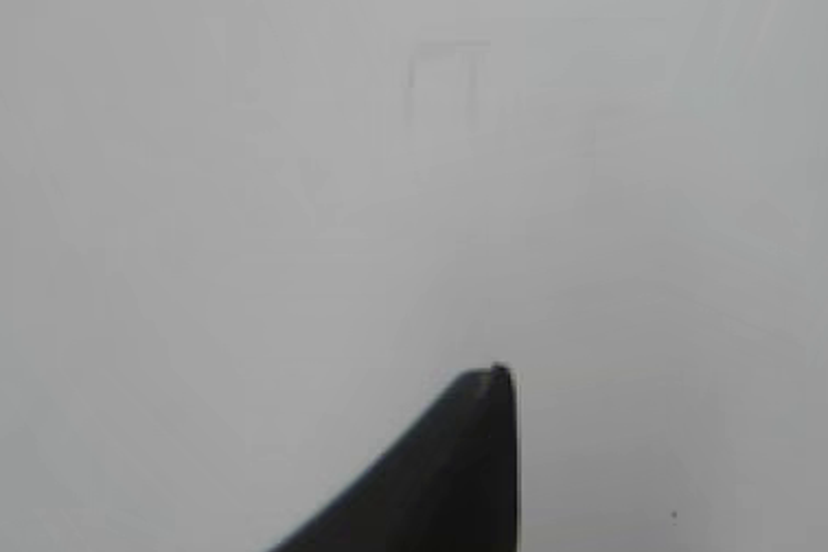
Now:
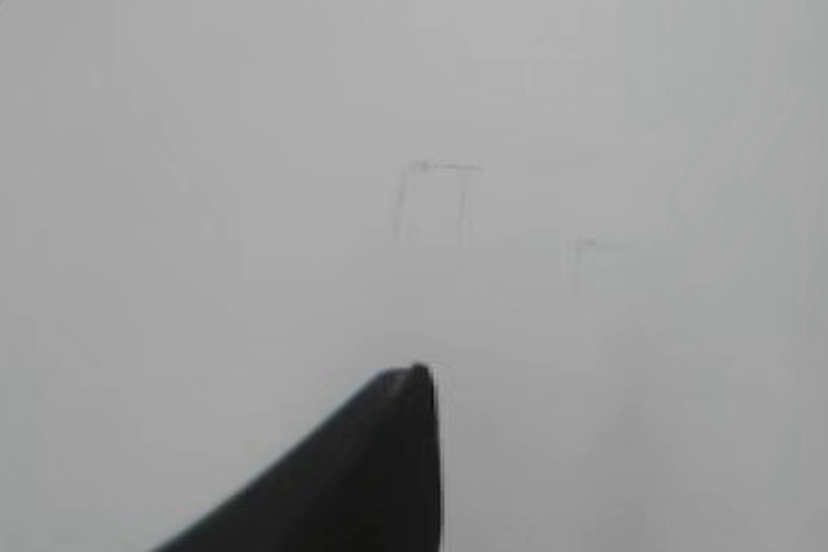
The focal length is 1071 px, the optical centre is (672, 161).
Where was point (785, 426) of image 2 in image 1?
[812, 272]
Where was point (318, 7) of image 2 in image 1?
out of view
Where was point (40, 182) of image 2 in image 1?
[55, 109]
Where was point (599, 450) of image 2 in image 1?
[627, 314]
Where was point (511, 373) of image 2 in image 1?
[534, 248]
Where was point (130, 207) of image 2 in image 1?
[144, 123]
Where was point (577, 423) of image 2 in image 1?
[603, 291]
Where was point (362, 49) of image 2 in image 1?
out of view
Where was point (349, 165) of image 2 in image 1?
[353, 57]
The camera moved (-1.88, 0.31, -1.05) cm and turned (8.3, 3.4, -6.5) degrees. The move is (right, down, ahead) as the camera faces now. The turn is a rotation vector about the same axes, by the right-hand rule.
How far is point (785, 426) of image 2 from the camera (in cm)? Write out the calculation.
In image 1: (812, 272)
Lens distortion: small
Without the rotation = (812, 272) rotated by (-8.3, -3.4, 6.5) degrees = (728, 443)
Disparity in x = 728 − 785 = -57 px
Pixels from centre = 728 − 672 = 56 px
Depth = (focal length × move right − pixels from centre × move ahead) ÷ disparity = (1071 × (-1.88) − 56 × (-1.05)) ÷ (-57) = (-2013.48 − (-58.8)) ÷ (-57) = -1954.68 ÷ (-57) = 34.3 cm
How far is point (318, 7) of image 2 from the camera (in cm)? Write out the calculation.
In image 1: out of view, so can't triangulate
Estimated depth ≈ 47.1 cm
